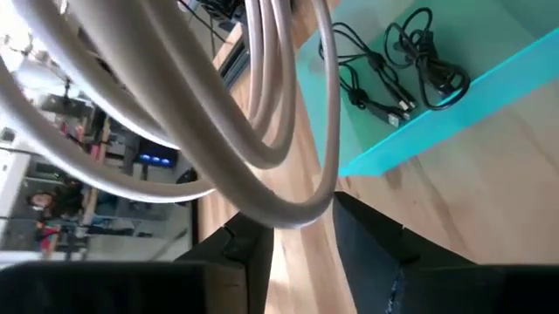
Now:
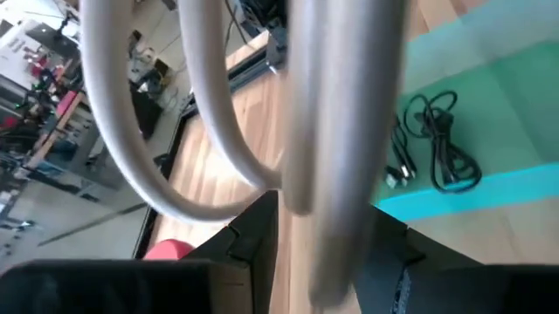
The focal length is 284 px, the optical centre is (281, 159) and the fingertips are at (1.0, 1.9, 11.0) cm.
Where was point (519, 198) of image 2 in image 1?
[522, 89]
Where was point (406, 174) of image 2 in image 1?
[406, 108]
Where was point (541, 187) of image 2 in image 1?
[540, 70]
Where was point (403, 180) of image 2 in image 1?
[405, 114]
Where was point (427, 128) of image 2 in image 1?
[409, 54]
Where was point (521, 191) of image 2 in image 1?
[521, 81]
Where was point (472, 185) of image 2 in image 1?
[462, 92]
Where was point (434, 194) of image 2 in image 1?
[430, 115]
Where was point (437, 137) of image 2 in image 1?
[418, 58]
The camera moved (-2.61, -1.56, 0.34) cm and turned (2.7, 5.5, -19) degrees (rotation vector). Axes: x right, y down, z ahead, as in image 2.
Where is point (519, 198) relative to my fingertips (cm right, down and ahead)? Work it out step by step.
Same point in image 1: (522, 89)
Lens distortion: small
Without the rotation = (522, 89) rotated by (-2.7, -5.5, 19) degrees = (485, 179)
Disparity in x = 485 − 519 = -34 px
Pixels from centre = 485 − 281 = 204 px
Depth = (focal length × move right − pixels from centre × move ahead) / disparity = (284 × (-2.61) − 204 × 0.34) / (-34) = (-741.24 − 69.36) / (-34) = -810.6 / (-34) = 23.8 cm
Right of the camera ≈ 20.3 cm
Down from the camera ≈ 3.3 cm
From the fingertips = (right, down, depth) − fingertips = (20.3, 3.3, 23.8) − (1.0, 1.9, 11.0) = (19.3, 1.4, 12.8) cm
Between the fingers? no
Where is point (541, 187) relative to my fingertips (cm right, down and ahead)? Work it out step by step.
Same point in image 1: (540, 70)
Lens distortion: small
Without the rotation = (540, 70) rotated by (-2.7, -5.5, 19) degrees = (504, 168)
Disparity in x = 504 − 541 = -37 px
Pixels from centre = 504 − 281 = 223 px
Depth = (focal length × move right − pixels from centre × move ahead) / disparity = (284 × (-2.61) − 223 × 0.34) / (-37) = (-741.24 − 75.82) / (-37) = -817.06 / (-37) = 22.1 cm
Right of the camera ≈ 20.6 cm
Down from the camera ≈ 2.2 cm
From the fingertips = (right, down, depth) − fingertips = (20.6, 2.2, 22.1) − (1.0, 1.9, 11.0) = (19.6, 0.3, 11.1) cm
Between the fingers? no
